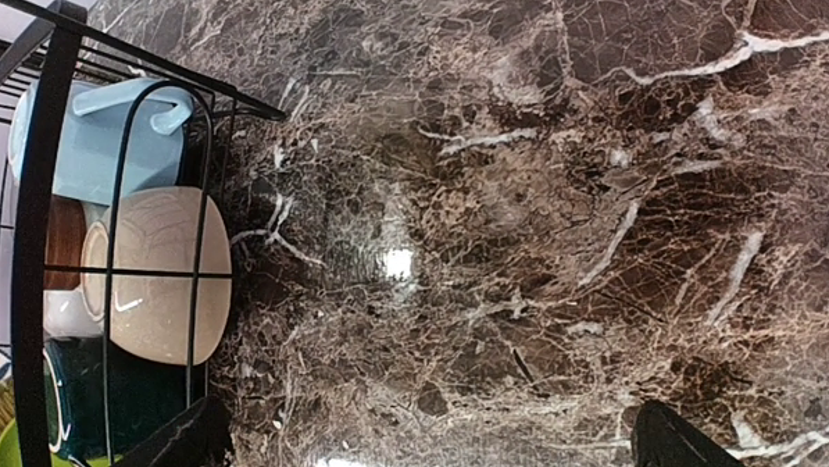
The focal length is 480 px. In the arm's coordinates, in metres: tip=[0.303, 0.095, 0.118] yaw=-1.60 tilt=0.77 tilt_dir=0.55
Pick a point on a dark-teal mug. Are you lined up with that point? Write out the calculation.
Dark-teal mug: pixel (147, 392)
Spot straight below the gripper: (553, 356)
Error right in the picture ~ -0.235 m
Error up in the picture ~ -0.046 m
Picture right, in the arm's axes = (cos(yaw), sin(yaw)) = (cos(-1.60), sin(-1.60)) = (-0.029, -1.000)
Picture up, in the arm's axes = (-sin(yaw), cos(yaw)) = (1.000, -0.029)
Move = error right * picture right + error up * picture up = -0.235 * (-0.029, -1.000) + (-0.046) * (1.000, -0.029) = (-0.039, 0.236) m
New position = tip + move = (0.303, 0.095) + (-0.039, 0.236) = (0.264, 0.331) m
Distance to move = sqrt((-0.039)**2 + 0.236**2) = 0.239 m
Lined up (within 0.02 m)? 0.239 >= 0.02, so no
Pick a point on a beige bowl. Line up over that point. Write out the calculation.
Beige bowl: pixel (157, 218)
Spot straight below the gripper: (553, 356)
Error right in the picture ~ -0.193 m
Error up in the picture ~ 0.061 m
Picture right, in the arm's axes = (cos(yaw), sin(yaw)) = (cos(-1.60), sin(-1.60)) = (-0.029, -1.000)
Picture up, in the arm's axes = (-sin(yaw), cos(yaw)) = (1.000, -0.029)
Move = error right * picture right + error up * picture up = -0.193 * (-0.029, -1.000) + 0.061 * (1.000, -0.029) = (0.067, 0.191) m
New position = tip + move = (0.303, 0.095) + (0.067, 0.191) = (0.370, 0.286) m
Distance to move = sqrt(0.067**2 + 0.191**2) = 0.202 m
Already lined up (within 0.02 m)? 0.202 >= 0.02, so no
